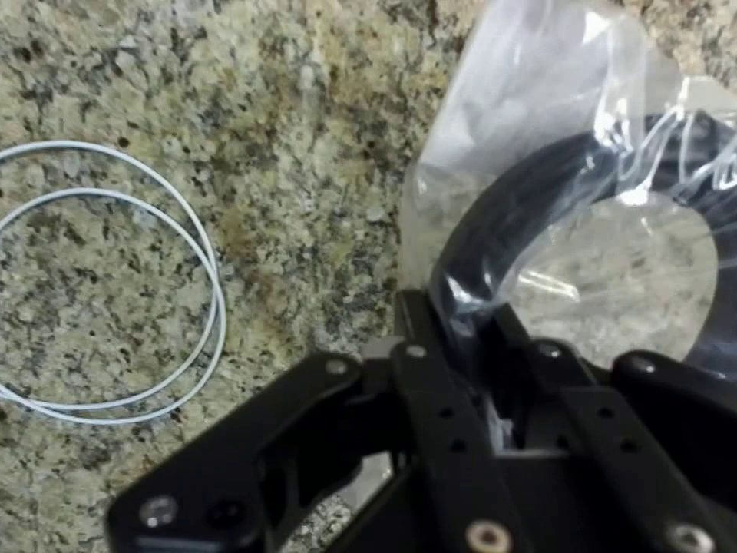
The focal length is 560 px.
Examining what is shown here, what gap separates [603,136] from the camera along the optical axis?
0.494 ft

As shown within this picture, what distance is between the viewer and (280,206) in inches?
11.55

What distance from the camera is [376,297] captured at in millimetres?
308

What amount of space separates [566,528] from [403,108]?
230 mm

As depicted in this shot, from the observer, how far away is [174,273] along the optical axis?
1.000 ft

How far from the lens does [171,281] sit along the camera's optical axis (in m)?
0.306

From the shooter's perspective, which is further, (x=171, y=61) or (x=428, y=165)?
(x=171, y=61)

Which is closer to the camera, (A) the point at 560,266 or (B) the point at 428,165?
(B) the point at 428,165

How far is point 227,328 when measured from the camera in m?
0.314

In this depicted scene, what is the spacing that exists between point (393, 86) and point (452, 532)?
24.0cm

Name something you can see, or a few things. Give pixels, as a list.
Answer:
- clear plastic bag (522,97)
- coiled white cable (215,293)

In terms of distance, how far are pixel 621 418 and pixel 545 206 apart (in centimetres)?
6.8

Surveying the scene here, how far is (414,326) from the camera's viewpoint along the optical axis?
14.7 centimetres

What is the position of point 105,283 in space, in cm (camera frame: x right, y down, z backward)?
(-14.5, 0.4, -30.7)

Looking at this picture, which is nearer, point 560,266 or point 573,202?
point 573,202

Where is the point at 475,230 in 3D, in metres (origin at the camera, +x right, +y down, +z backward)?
(0.029, -0.012, -0.152)

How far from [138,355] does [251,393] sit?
0.223ft

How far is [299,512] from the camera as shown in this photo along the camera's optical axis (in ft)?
0.364
